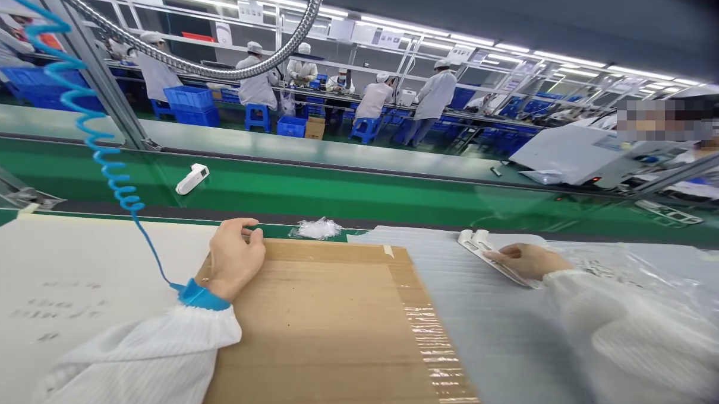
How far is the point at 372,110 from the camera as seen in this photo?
9.942ft

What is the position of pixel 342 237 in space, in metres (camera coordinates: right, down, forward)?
(-0.037, 0.096, 0.382)

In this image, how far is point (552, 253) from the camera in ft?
1.335

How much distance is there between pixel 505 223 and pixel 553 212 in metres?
0.252

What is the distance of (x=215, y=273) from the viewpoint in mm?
189

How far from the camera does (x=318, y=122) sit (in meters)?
2.549

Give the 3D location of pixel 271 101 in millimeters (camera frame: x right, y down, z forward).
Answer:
(-1289, -1988, 2555)

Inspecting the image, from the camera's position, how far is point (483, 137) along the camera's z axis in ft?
19.547

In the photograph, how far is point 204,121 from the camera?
7.735ft

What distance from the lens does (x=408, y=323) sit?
0.280 metres

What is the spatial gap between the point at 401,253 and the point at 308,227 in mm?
196

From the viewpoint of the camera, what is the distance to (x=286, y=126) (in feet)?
8.666

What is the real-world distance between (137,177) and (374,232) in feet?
2.740

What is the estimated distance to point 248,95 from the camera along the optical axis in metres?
2.424

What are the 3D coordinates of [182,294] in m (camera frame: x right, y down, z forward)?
(-0.187, 0.132, 0.158)
